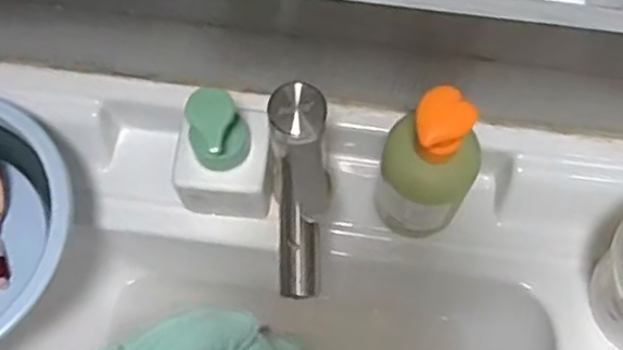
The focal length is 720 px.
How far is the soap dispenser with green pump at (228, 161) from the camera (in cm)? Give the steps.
Opposite edges: (221, 88), (221, 216)
True span ≈ 10.3 cm
Apparent span = 216 − 88 = 128 px
Depth = focal length × true span ÷ apparent span = 720 × 10.3 ÷ 128 = 57.9 cm
